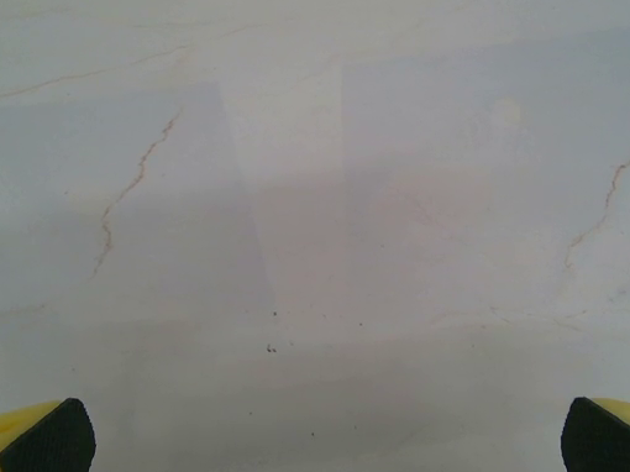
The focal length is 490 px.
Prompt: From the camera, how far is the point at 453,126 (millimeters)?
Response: About 228 mm.

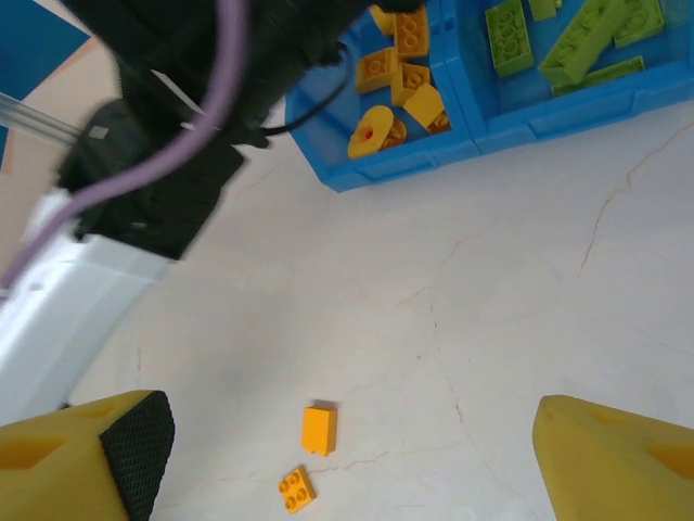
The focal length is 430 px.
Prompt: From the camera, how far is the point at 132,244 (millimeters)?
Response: About 219 mm.

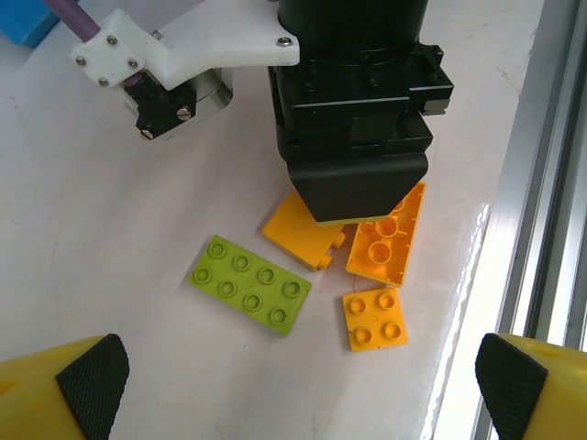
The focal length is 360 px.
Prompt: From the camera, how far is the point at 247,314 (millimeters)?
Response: About 213 mm.

